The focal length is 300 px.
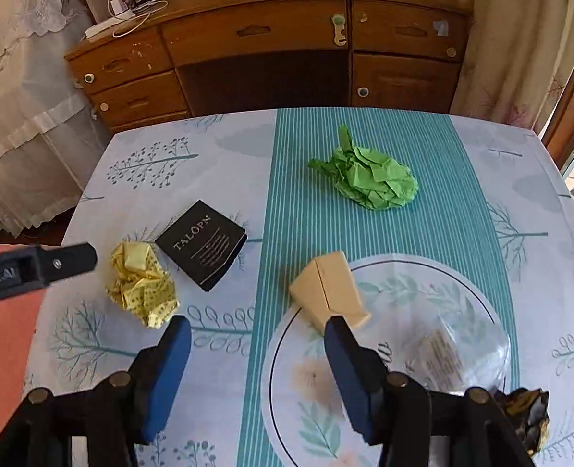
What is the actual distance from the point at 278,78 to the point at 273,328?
2.447 feet

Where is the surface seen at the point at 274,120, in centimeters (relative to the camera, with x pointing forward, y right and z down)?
(34.3, -1.3, -13.9)

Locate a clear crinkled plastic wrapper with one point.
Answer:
(461, 353)

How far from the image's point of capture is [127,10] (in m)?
0.634

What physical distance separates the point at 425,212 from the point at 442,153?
0.307 feet

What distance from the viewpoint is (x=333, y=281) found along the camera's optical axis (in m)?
0.204

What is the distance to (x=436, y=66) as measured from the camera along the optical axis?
66.5 cm

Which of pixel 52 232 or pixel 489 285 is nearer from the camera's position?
pixel 489 285

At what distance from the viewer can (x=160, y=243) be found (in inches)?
9.90

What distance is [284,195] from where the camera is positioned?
279mm

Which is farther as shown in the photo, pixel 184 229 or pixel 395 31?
pixel 395 31

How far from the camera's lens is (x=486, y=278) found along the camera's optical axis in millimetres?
217

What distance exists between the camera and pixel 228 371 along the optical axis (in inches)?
7.83

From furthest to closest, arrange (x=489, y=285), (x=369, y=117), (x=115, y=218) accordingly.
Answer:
(x=369, y=117)
(x=115, y=218)
(x=489, y=285)

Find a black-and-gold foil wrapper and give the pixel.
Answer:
[528,411]

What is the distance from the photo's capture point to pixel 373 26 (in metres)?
0.595

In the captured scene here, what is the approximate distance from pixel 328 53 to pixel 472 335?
29.39 inches

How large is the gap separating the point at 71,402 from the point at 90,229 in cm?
28.1

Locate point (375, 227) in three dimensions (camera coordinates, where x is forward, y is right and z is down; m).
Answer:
(0.253, 0.079, -0.006)
